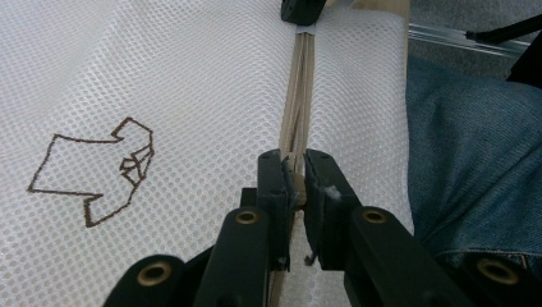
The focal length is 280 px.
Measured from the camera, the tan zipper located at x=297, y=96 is 17 centimetres away.
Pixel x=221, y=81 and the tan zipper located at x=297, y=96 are 5 centimetres apart.
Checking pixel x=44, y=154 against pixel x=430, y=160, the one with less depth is pixel x=44, y=154.
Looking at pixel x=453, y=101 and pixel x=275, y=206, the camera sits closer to pixel x=275, y=206.
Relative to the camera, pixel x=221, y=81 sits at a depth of 18 centimetres.
